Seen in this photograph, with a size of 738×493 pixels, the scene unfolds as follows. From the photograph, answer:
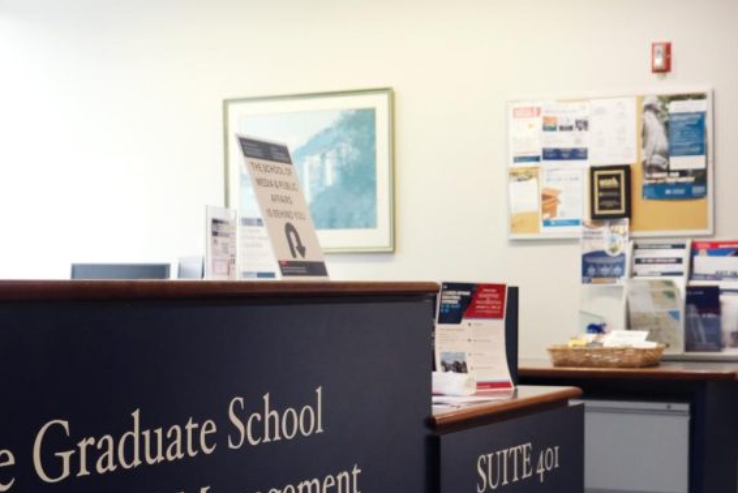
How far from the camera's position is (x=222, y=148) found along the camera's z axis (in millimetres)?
6982

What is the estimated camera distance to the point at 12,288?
195 centimetres

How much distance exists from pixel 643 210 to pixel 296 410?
369cm

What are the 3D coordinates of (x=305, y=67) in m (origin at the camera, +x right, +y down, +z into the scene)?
(-0.29, -0.83, 6.74)

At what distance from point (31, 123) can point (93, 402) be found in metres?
5.68

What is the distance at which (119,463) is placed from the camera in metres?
2.15

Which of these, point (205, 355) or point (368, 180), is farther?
point (368, 180)

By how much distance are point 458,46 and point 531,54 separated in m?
0.35

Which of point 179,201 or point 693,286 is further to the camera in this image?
point 179,201

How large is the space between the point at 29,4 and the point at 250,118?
4.96ft

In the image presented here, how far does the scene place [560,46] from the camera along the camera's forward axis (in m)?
6.15

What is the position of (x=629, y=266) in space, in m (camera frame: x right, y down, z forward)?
(1.10, 0.08, 5.98)

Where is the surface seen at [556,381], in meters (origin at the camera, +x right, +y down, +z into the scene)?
(0.76, 0.55, 5.77)

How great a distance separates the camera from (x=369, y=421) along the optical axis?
2.82 metres

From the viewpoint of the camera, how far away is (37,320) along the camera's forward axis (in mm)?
2014

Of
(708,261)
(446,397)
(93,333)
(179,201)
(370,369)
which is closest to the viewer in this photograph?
(93,333)

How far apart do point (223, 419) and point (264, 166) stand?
972mm

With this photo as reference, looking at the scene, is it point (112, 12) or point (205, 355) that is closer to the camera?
point (205, 355)

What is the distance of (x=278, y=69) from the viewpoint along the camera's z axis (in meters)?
6.81

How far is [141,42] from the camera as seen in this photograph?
7.21 meters

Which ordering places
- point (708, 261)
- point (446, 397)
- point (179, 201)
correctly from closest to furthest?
point (446, 397) → point (708, 261) → point (179, 201)

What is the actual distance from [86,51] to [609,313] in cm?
307

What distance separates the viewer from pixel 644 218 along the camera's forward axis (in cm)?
600
